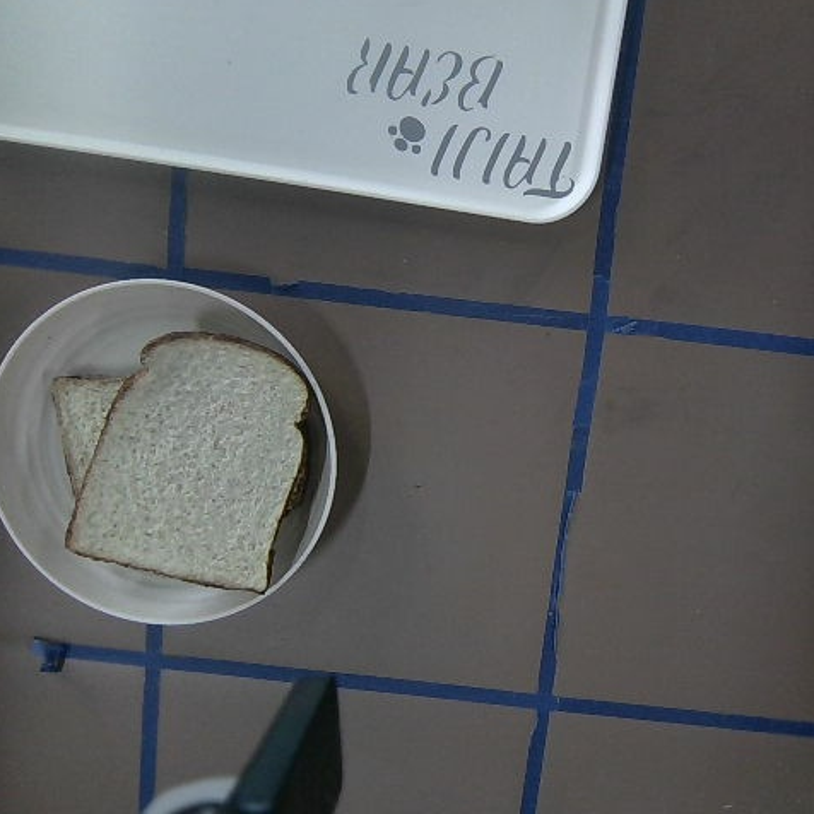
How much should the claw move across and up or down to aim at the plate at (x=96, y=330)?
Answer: left by 25.0cm, then up by 6.6cm
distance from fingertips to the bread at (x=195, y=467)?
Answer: 32.1cm
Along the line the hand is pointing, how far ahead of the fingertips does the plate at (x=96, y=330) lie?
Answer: 29.6cm
